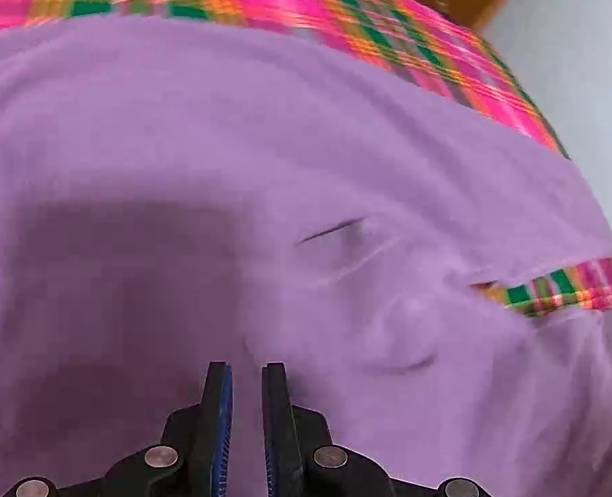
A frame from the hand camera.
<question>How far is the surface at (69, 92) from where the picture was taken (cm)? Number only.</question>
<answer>18.1</answer>
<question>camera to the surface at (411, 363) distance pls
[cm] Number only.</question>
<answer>18.6</answer>
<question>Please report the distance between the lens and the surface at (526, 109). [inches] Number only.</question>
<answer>19.3</answer>
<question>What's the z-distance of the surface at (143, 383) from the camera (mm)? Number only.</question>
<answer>137</answer>
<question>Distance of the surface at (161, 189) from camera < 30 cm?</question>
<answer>yes</answer>
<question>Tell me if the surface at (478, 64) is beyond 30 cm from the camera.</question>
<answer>yes</answer>
